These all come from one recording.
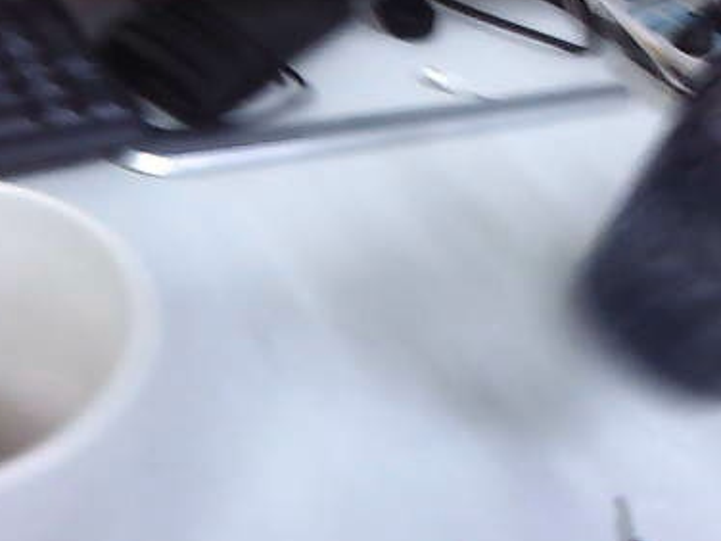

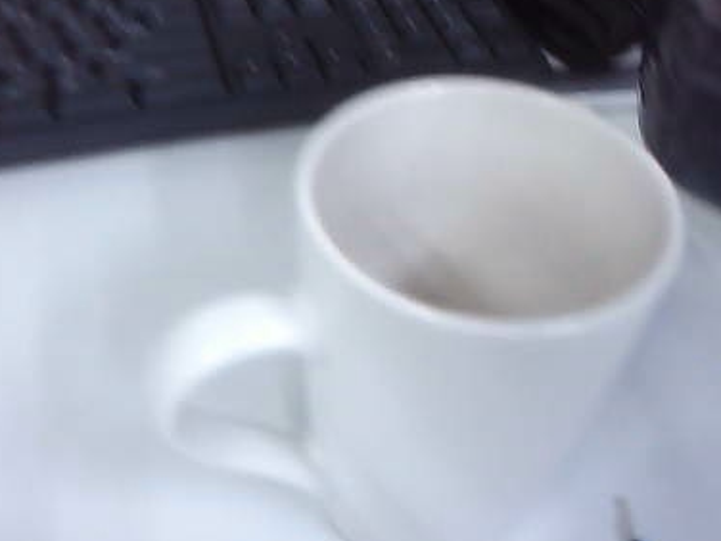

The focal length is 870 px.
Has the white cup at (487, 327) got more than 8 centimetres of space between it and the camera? yes
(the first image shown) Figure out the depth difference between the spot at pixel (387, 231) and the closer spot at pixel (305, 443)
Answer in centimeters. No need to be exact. 9 centimetres
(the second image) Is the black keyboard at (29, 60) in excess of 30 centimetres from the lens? yes
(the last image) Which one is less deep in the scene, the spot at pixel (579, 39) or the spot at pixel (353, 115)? the spot at pixel (353, 115)
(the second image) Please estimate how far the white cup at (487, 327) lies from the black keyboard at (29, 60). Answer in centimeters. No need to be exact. 30 centimetres
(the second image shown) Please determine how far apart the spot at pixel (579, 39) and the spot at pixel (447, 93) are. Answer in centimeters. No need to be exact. 23 centimetres
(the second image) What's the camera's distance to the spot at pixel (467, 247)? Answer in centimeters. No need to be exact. 25 centimetres
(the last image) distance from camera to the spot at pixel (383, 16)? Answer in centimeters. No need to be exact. 42 centimetres
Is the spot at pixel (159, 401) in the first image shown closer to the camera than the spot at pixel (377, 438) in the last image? no
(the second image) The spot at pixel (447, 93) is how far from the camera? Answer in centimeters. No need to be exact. 22 centimetres
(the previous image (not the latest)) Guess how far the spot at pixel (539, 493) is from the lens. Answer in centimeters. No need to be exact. 32 centimetres
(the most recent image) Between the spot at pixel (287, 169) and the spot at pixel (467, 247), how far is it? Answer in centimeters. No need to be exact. 14 centimetres
